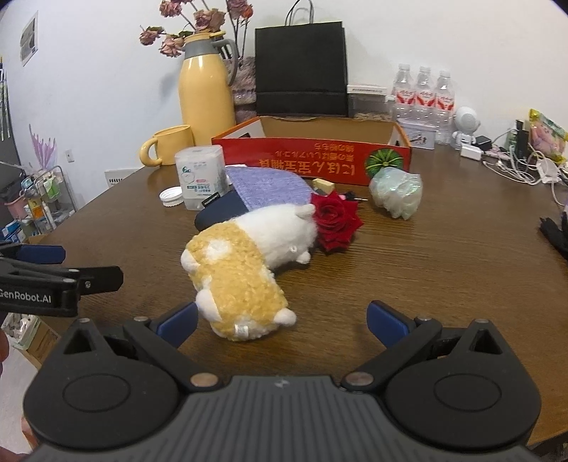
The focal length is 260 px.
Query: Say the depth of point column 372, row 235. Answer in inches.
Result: 11.2 in
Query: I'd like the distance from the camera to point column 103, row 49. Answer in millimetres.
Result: 762 mm
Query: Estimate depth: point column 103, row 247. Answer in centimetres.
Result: 29.6 cm
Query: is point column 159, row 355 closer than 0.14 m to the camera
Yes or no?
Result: Yes
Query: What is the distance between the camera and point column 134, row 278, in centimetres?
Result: 24.5 cm
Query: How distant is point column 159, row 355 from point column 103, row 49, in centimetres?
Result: 138.2 cm
